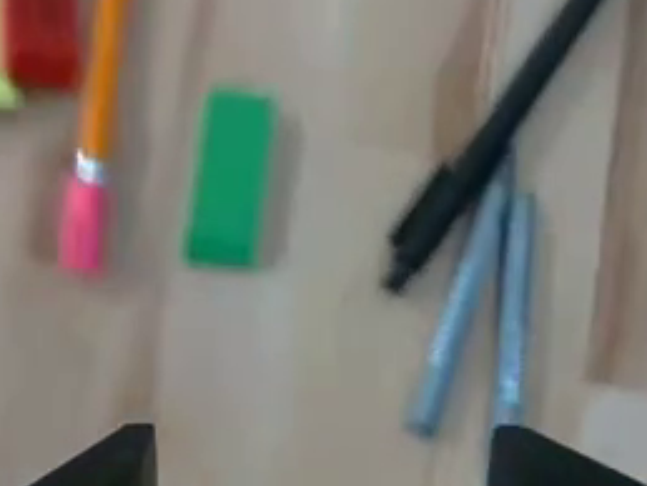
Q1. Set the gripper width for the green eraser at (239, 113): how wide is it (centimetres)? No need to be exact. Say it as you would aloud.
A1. Two centimetres.

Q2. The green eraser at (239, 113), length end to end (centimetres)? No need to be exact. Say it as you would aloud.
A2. Five centimetres.

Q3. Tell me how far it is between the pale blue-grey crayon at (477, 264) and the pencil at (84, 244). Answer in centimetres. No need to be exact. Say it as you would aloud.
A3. Eleven centimetres.

